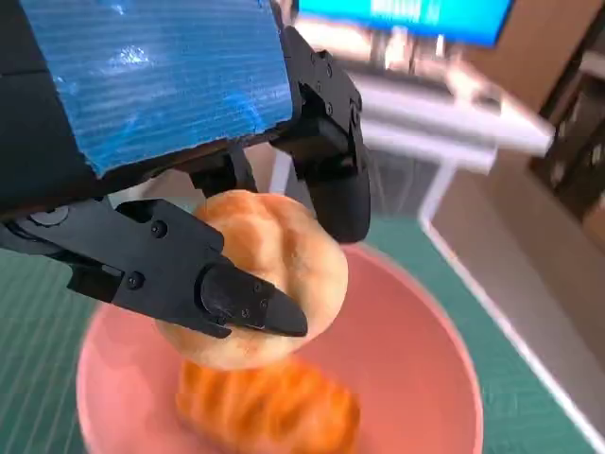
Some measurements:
Give the depth of the spot at pixel (514, 61) relative to the camera. -> ~268.5cm
distance from camera to the bowl located at (407, 359)? -> ~23.2cm
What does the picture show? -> A black robotic hand with blue tape grips a bread-like item above a pink dish with an orange, ridged item in it, on a green surface.
Distance of the spot at pixel (465, 33) relative to the spot at pixel (44, 149)? -> ~114.0cm
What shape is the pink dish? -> The pink dish is round.
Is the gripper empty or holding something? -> holding something
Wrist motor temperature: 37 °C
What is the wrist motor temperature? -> 37 °C
